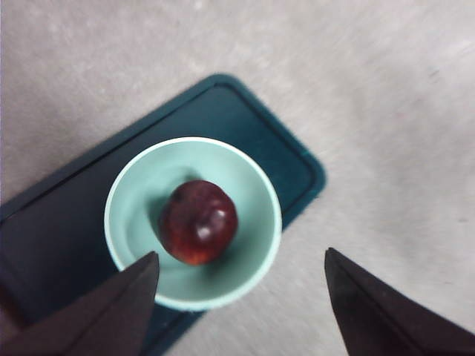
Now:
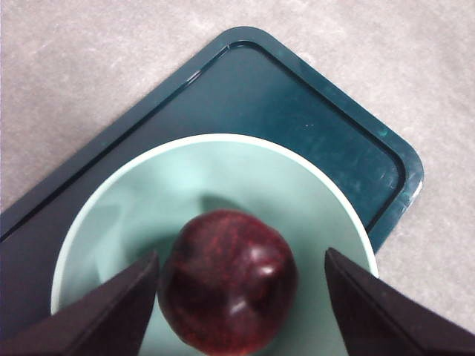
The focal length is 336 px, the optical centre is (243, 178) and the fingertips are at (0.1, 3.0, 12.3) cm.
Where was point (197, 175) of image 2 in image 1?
[186, 160]
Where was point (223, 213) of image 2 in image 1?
[200, 181]
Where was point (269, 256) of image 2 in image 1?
[223, 205]
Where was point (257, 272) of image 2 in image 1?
[216, 212]
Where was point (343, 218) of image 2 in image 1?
[266, 193]
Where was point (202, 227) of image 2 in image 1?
[188, 186]
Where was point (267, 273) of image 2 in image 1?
[220, 213]
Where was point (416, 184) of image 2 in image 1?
[321, 187]
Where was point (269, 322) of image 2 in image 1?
[218, 242]
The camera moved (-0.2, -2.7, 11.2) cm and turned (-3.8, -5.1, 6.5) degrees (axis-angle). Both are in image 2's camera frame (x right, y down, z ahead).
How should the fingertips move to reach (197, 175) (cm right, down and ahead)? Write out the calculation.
Match in image 1: (186, 160)
Lens distortion: small
With the camera's turn undone = (186, 160) rotated by (3.8, 5.1, -6.5) degrees = (213, 143)
Parallax in y = 143 - 175 = -32 px
Pixels from centre = 143 - 178 = -35 px
Depth = (focal length * move down - pixels from centre * move ahead) / parallax = (336 * (-2.7) - (-35) * 11.2) / (-32) = (-907.2 - (-392)) / (-32) = -515.2 / (-32) = 16.1 cm
Right of the camera = (x - centre x) * depth / focal length = (197 - 243) * 16.1 / 336 = -2.2 cm
Down from the camera = (y - centre y) * depth / focal length = (175 - 178) * 16.1 / 336 = -0.1 cm
From the fingertips = (right, down, depth) - fingertips = (-2.2, -0.1, 16.1) - (0.1, 3.0, 12.3) = (-2.3, -3.1, 3.8) cm
Is that point where the fingertips would close? no
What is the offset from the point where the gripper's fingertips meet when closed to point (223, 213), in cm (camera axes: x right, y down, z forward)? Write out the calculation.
Match in image 1: (200, 181)
Lens distortion: small
With the camera's turn undone = (200, 181) rotated by (3.8, 5.1, -6.5) degrees = (229, 162)
Parallax in y = 162 - 213 = -51 px
Pixels from centre = 162 - 178 = -16 px
Depth = (focal length * move down - pixels from centre * move ahead) / parallax = (336 * (-2.7) - (-16) * 11.2) / (-51) = (-907.2 - (-179.2)) / (-51) = -728 / (-51) = 14.3 cm
Right of the camera = (x - centre x) * depth / focal length = (223 - 243) * 14.3 / 336 = -0.9 cm
Down from the camera = (y - centre y) * depth / focal length = (213 - 178) * 14.3 / 336 = 1.5 cm
From the fingertips = (right, down, depth) - fingertips = (-0.9, 1.5, 14.3) - (0.1, 3.0, 12.3) = (-1.0, -1.5, 2.0) cm
Is that point where the fingertips would close? no
